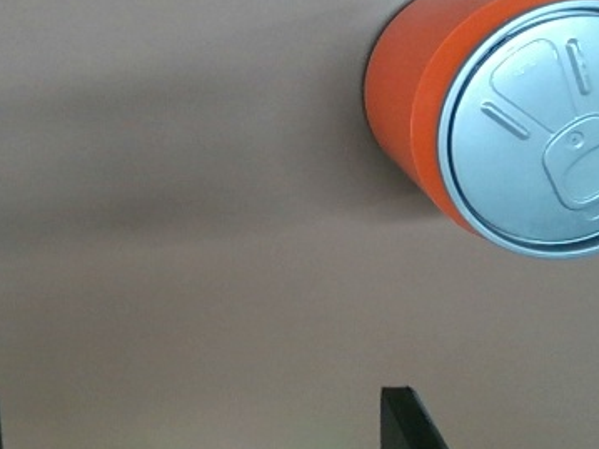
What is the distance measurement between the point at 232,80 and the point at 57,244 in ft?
0.789

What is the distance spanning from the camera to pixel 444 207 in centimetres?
45.4

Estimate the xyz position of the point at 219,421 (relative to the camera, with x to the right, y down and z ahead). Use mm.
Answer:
(-89, 212, 717)

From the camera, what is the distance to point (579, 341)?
2.333ft

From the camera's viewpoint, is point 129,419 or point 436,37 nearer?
point 436,37

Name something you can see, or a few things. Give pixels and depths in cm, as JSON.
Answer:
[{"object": "large orange cylindrical can", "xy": [531, 117], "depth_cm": 40.7}]

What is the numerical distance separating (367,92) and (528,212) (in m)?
0.199

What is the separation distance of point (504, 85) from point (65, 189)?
41.3cm

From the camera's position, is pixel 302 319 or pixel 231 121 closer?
pixel 231 121

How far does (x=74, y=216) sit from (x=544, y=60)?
17.39 inches

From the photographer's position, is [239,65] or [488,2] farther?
[239,65]

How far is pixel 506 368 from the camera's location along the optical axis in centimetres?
71.7

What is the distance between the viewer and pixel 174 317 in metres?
0.669

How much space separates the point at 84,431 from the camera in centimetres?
71.0

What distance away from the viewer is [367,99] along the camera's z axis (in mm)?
576

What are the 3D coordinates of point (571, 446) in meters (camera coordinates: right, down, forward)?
(0.293, 0.239, 0.757)

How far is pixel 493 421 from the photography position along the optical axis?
74.0 centimetres

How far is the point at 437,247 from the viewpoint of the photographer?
26.07 inches
